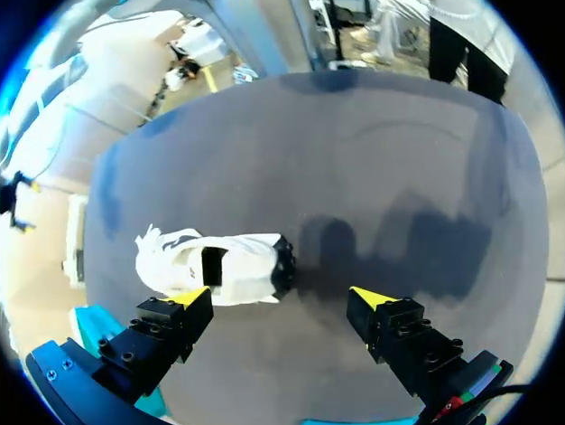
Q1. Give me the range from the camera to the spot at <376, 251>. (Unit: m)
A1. I'd estimate 0.217m.

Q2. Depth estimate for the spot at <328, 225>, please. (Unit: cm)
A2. That's 24.1cm.

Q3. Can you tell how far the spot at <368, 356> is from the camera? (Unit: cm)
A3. Roughly 18.9cm.

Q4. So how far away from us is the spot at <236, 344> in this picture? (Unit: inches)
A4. Roughly 9.7in.

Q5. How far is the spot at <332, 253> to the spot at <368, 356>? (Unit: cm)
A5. roughly 16.4cm

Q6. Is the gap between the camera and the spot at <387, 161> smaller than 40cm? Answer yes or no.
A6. Yes

